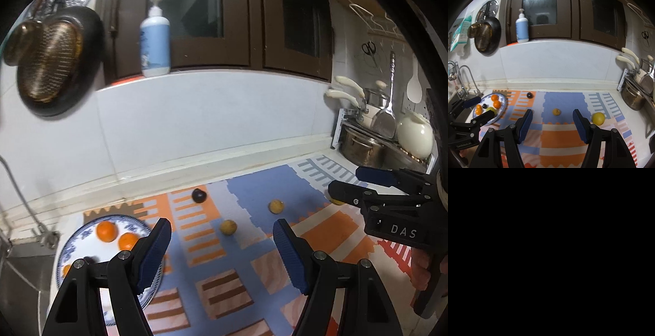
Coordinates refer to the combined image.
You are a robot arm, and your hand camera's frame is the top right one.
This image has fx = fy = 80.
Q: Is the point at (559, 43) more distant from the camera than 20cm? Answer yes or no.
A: Yes.
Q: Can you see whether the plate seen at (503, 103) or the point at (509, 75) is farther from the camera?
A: point at (509, 75)
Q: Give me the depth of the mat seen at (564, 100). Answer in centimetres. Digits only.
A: 34.9
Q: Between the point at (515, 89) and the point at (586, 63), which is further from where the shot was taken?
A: point at (515, 89)
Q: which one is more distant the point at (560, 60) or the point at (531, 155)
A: point at (560, 60)
